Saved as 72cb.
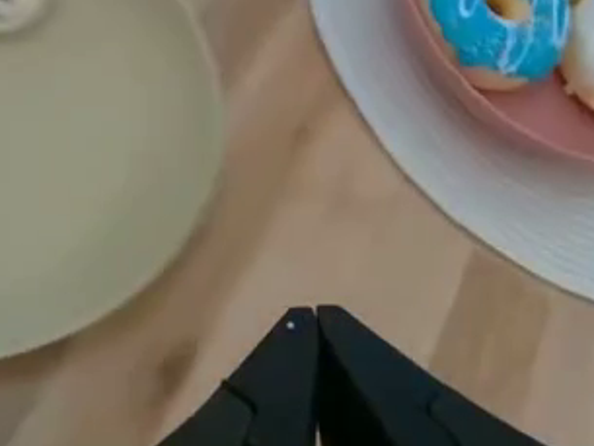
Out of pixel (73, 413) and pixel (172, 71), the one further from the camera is pixel (172, 71).
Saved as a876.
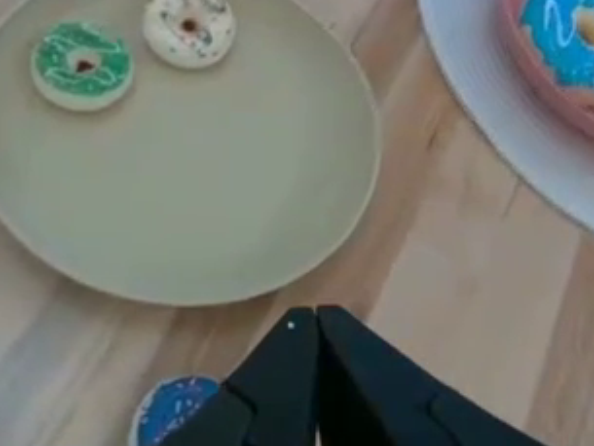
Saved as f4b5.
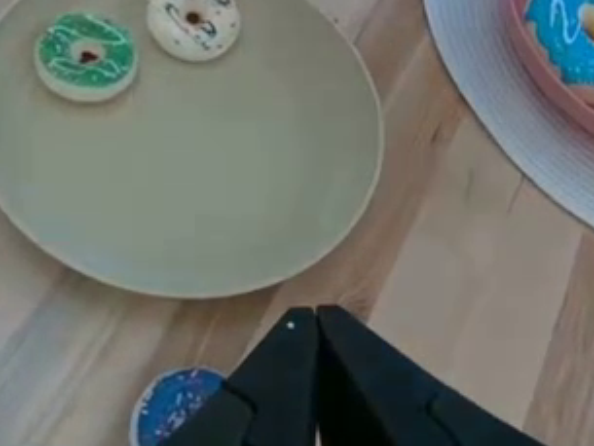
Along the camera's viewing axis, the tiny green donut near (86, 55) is 301 millimetres out.
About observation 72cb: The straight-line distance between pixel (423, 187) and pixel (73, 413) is 183 millimetres.
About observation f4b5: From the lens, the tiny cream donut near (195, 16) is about 328 millimetres away.
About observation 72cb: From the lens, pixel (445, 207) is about 302 millimetres away.
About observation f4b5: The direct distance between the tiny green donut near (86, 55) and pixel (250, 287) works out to 141 millimetres.
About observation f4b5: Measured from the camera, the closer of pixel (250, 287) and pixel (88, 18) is pixel (250, 287).
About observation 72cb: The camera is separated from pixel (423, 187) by 302 millimetres.
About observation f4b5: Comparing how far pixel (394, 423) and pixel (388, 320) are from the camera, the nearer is pixel (394, 423).
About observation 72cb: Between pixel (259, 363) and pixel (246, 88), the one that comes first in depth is pixel (259, 363).
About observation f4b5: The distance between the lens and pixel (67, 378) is 256 millimetres.
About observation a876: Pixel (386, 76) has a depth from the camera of 375 millimetres.
